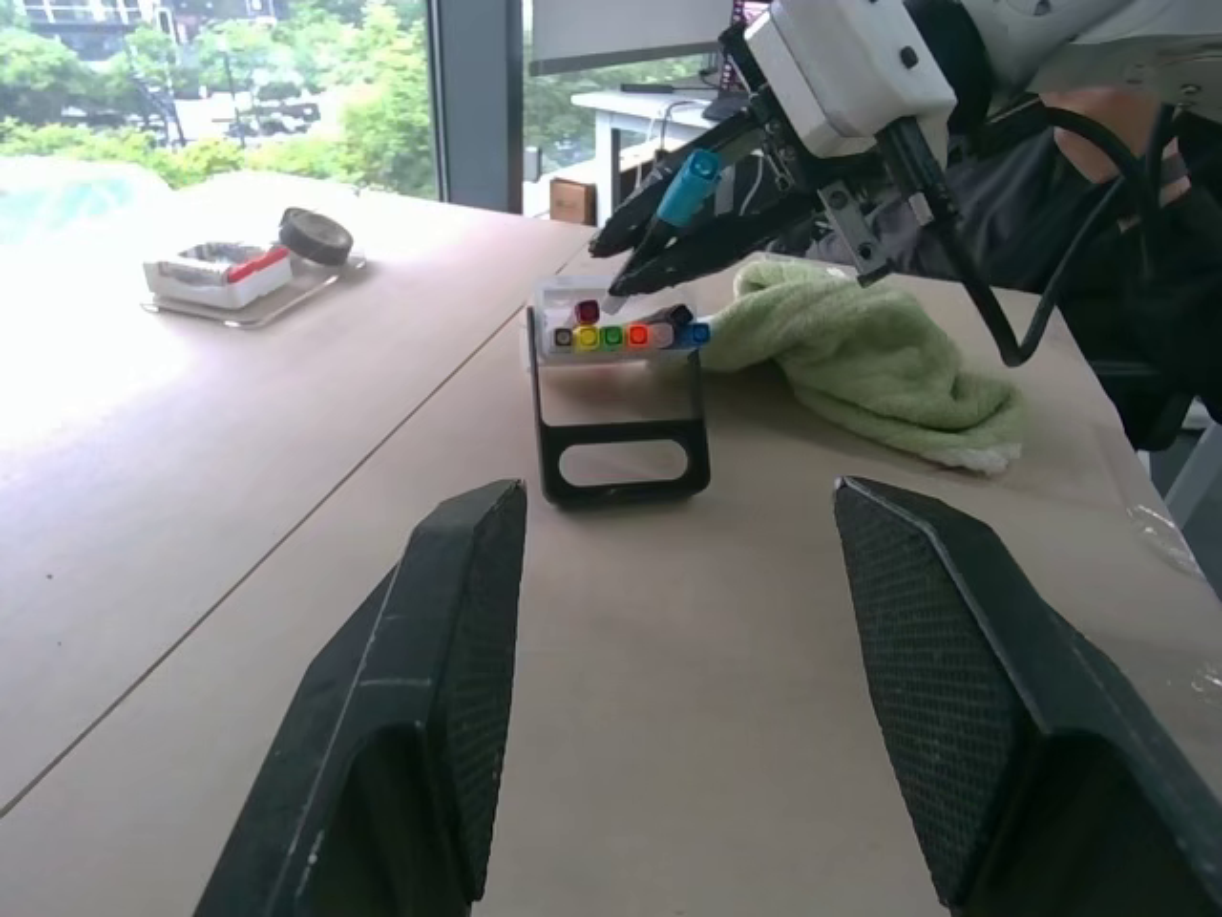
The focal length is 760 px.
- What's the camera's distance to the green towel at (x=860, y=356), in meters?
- Looking through the camera, the green towel at (x=860, y=356) is about 0.396 meters away.
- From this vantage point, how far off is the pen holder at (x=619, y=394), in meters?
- The z-distance from the camera to the pen holder at (x=619, y=394) is 0.411 meters.
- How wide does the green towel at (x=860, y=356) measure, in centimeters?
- The width across the green towel at (x=860, y=356) works out to 7.7 centimeters.
